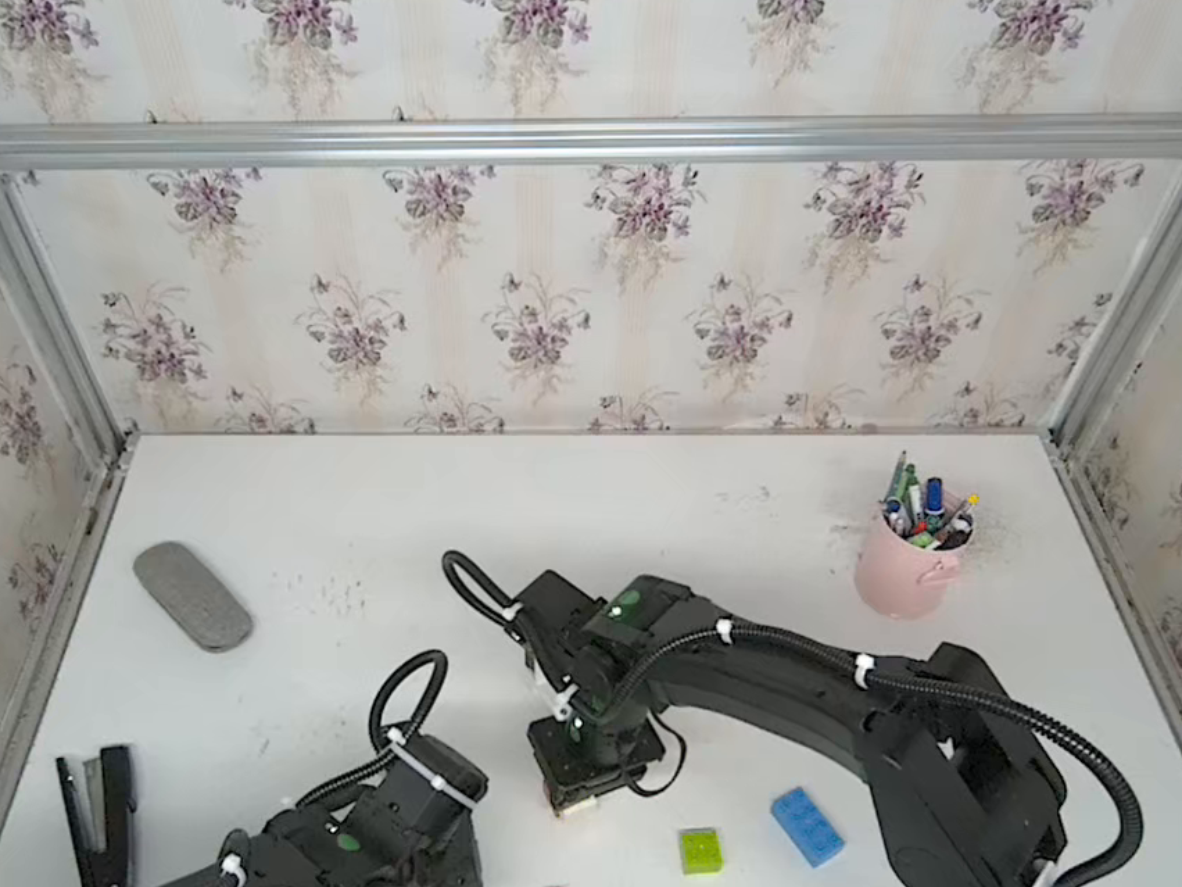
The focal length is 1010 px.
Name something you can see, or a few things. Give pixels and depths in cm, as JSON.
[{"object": "coloured pens in cup", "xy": [916, 508], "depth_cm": 102.7}]
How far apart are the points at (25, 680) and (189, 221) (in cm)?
50.3
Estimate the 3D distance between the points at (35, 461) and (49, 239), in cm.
23.7
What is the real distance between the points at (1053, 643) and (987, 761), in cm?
57.7
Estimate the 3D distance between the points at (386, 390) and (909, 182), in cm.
61.8
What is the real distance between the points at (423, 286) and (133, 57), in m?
0.34
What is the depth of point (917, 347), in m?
1.19
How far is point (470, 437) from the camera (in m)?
1.25
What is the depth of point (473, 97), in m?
0.96
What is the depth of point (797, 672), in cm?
60.3
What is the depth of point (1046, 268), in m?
1.10
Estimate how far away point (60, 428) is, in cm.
116.4
